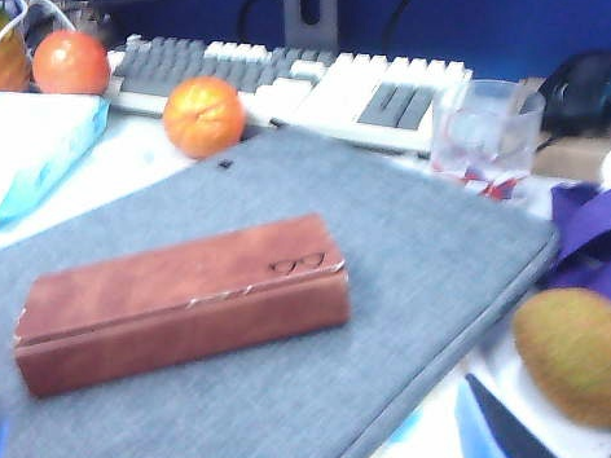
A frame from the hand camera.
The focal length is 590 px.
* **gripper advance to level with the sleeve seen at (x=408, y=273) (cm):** 19.5
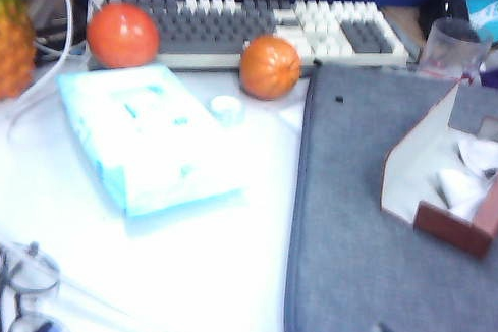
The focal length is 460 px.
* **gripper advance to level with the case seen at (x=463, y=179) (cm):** 29.4
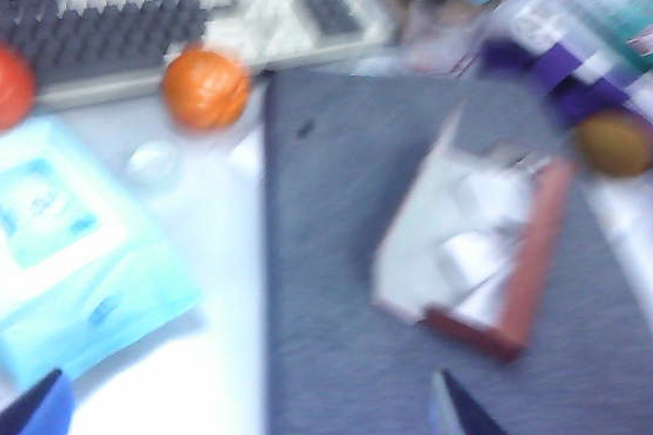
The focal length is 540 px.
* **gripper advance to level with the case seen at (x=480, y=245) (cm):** 24.6
